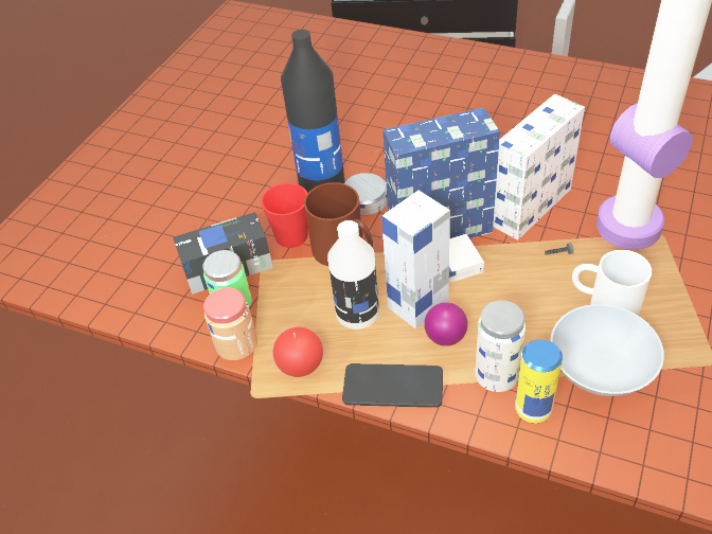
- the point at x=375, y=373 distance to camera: 4 ft
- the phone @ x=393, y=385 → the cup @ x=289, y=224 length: 1 ft
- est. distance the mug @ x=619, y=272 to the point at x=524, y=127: 1 ft
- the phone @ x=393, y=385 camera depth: 4 ft
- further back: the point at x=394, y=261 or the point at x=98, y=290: the point at x=98, y=290
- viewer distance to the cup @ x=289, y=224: 4 ft
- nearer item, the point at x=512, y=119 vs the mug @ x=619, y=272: the mug @ x=619, y=272
